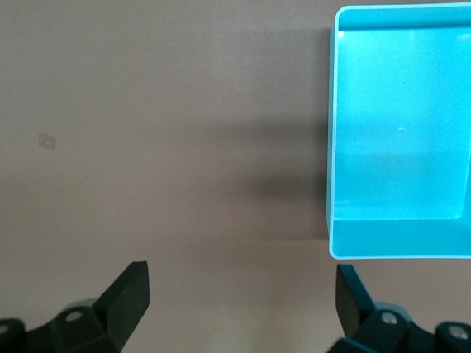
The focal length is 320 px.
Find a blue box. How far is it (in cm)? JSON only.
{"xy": [428, 104], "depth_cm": 47.7}
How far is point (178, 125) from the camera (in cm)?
50.3
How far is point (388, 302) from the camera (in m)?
0.564
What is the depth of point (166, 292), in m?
0.581
